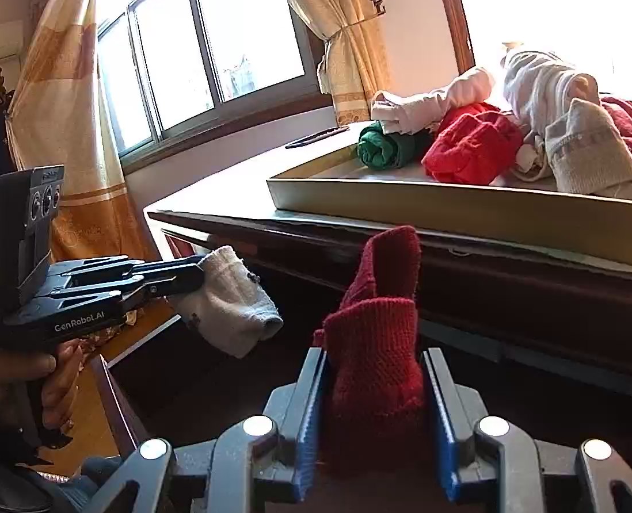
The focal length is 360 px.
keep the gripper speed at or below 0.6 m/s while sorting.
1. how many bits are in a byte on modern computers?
eight bits
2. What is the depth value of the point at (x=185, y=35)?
157 cm.
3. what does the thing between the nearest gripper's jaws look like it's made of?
it looks like ribbed knit fabric.
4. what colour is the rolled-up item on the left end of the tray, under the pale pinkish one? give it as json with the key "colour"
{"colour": "green"}
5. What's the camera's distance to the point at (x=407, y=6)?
105 cm.
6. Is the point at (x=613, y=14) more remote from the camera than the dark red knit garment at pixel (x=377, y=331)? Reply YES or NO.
YES.
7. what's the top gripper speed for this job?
0.6 m/s
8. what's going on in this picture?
two hand-held style grippers are holding knitted items over an open drawer, with a tray of more bundled fabric on top of the furniture by a window.
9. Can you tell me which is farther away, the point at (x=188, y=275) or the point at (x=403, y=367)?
The point at (x=188, y=275).
